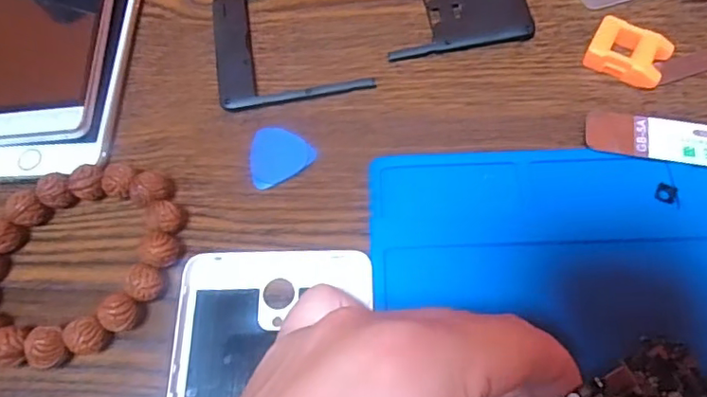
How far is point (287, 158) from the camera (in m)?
0.256
